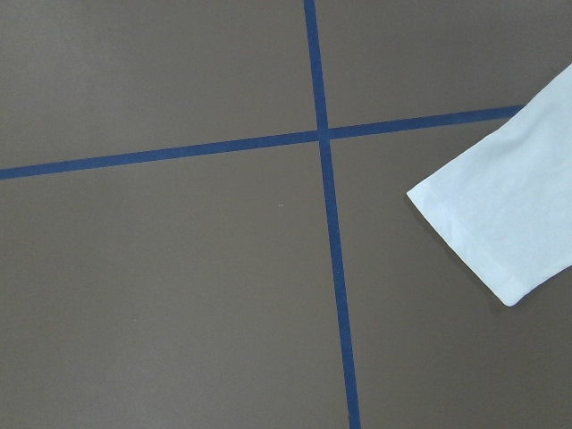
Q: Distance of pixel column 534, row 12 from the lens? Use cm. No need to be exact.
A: 36
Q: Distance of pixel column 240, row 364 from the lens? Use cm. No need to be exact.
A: 38
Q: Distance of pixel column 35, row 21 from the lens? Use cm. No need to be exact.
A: 40
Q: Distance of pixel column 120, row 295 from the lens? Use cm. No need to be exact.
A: 39
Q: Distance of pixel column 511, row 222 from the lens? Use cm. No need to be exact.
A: 36
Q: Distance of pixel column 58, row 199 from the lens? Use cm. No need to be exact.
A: 40
